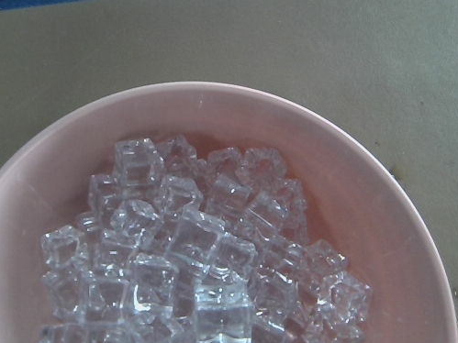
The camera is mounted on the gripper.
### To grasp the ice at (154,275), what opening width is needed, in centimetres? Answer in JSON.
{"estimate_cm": 2.1}

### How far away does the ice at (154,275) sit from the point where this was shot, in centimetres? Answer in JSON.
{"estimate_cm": 21.4}

